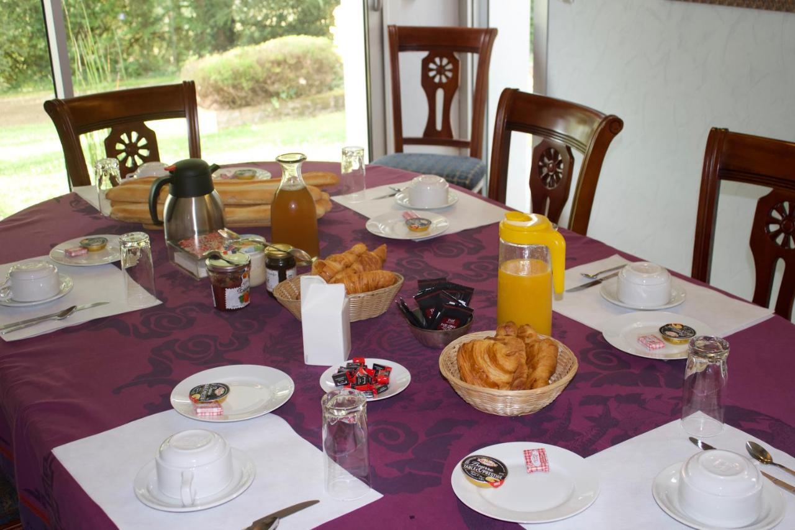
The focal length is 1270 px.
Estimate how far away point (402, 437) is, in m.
1.90
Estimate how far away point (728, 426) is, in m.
1.90
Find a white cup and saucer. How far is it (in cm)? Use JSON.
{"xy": [718, 492], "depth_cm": 166.8}
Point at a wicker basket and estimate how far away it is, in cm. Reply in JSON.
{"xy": [507, 396], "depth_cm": 188.5}
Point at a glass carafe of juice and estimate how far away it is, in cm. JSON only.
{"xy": [528, 271], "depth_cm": 216.1}
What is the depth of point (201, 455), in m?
1.75
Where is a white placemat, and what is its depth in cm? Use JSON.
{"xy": [692, 304], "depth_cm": 231.9}
